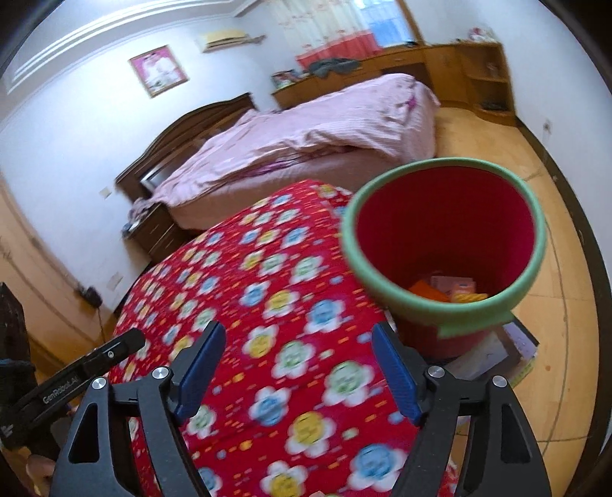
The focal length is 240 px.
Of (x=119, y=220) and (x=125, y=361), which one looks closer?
(x=125, y=361)

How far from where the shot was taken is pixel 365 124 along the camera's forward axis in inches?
26.40

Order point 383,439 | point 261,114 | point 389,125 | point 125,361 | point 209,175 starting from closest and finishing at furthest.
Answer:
point 383,439 < point 125,361 < point 389,125 < point 209,175 < point 261,114

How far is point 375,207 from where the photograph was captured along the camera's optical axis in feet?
1.013

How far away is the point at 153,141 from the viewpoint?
179.2 cm

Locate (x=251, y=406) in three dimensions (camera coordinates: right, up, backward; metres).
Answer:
(-0.046, -0.134, -0.187)

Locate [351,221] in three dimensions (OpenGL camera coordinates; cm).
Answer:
(5.9, 4.6, -26.9)

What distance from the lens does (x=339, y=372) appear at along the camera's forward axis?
177 millimetres

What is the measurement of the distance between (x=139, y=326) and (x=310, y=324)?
383mm

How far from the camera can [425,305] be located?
175mm

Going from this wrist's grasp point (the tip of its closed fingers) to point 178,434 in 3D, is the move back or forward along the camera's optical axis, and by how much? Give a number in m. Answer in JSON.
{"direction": "back", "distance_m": 0.082}

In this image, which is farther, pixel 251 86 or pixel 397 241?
pixel 251 86

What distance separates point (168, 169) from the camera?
1932 millimetres

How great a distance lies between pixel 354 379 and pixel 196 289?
30.4cm

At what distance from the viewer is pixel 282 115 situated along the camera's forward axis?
197.1 centimetres

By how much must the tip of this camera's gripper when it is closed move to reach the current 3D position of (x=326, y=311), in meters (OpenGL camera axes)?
(0.024, -0.012, -0.100)

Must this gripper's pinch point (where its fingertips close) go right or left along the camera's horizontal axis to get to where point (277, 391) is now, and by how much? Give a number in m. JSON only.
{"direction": "left", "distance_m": 0.021}

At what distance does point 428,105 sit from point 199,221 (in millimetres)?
1942

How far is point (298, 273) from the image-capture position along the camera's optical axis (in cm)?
28.4

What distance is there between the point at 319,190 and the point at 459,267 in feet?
1.045

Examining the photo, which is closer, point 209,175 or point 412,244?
point 412,244

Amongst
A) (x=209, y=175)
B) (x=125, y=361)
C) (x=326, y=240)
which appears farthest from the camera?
(x=209, y=175)

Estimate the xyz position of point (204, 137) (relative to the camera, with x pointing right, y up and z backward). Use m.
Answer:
(-1.056, 1.359, -2.180)

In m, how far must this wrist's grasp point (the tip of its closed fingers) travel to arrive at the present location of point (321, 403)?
0.086

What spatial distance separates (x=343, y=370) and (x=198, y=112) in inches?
112.87

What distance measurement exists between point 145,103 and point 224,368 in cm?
270.2

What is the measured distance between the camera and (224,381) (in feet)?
0.720
